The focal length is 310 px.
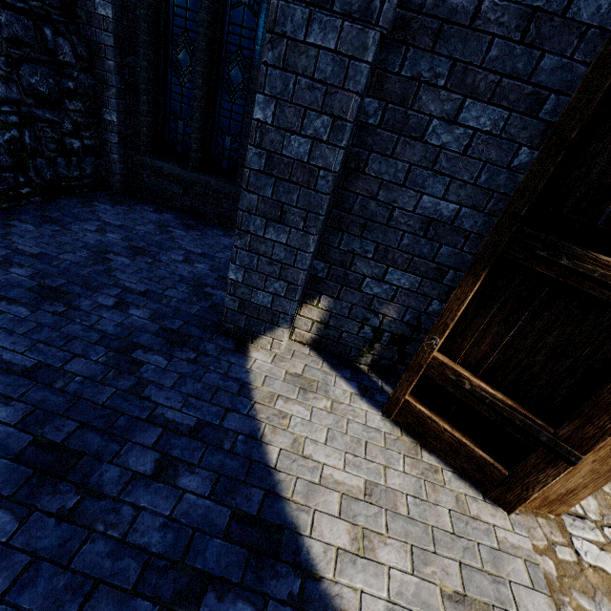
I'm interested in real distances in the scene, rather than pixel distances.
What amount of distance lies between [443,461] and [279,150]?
324cm

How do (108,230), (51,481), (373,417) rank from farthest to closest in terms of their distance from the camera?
(108,230), (373,417), (51,481)

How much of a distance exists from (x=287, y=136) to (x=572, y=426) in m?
3.06

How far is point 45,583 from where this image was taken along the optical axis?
162 centimetres

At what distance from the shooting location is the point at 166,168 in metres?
6.03

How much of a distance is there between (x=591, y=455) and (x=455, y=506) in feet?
3.69

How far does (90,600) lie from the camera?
1610mm

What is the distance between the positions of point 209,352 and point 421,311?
2352mm

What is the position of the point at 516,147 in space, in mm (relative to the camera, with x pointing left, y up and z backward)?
(-1715, 1287, -2488)

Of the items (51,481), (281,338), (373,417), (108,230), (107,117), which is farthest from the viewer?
(107,117)

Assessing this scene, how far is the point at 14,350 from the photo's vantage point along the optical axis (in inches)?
107

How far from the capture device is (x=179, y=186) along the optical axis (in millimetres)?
6289

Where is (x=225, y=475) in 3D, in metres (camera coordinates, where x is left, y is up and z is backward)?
(0.60, -1.29, -2.31)

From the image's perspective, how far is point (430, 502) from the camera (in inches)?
101

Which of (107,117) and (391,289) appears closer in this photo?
(391,289)

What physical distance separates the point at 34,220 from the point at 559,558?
24.2 ft

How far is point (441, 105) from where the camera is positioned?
8.05 ft

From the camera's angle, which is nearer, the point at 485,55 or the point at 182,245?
the point at 485,55

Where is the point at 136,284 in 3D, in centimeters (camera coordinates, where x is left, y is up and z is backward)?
(222, 28, -399)

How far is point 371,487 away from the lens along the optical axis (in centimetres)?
255

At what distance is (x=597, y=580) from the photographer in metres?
2.43

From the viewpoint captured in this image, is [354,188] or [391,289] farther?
[391,289]

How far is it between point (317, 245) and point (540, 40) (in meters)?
2.28
